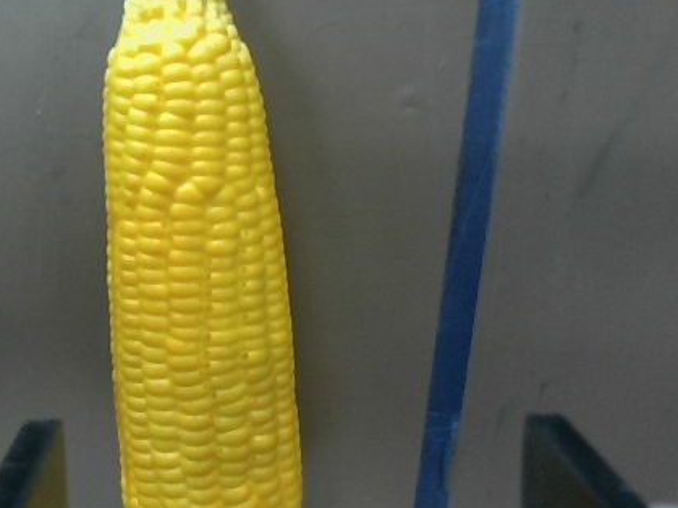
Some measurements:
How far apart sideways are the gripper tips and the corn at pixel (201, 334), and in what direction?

Left by 19mm.

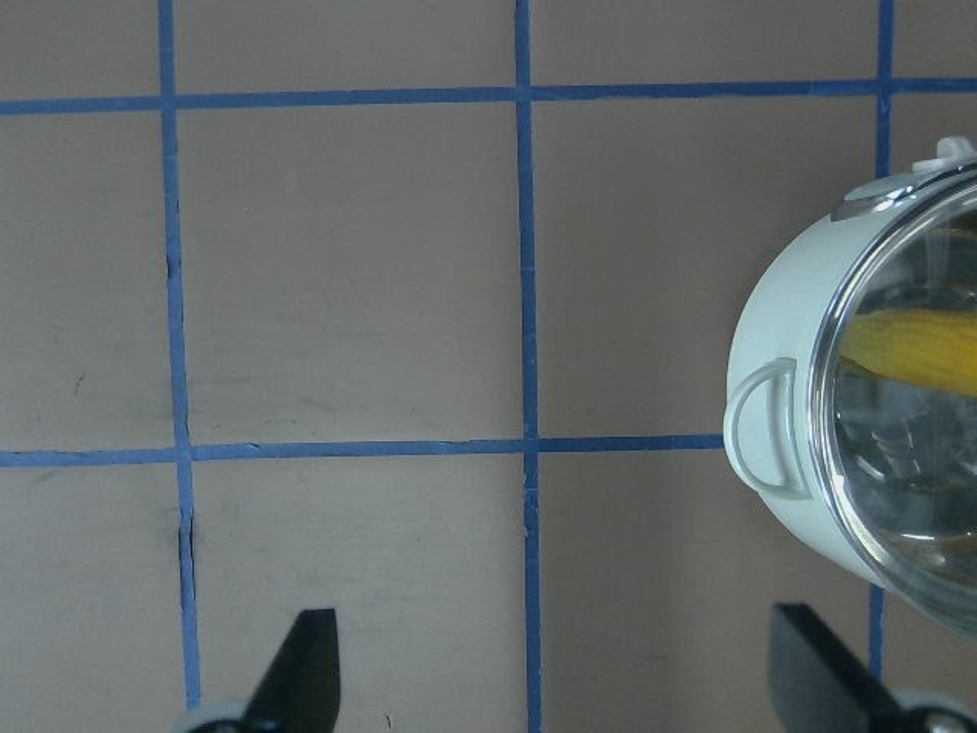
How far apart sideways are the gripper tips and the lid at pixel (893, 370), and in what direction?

Right by 215mm.

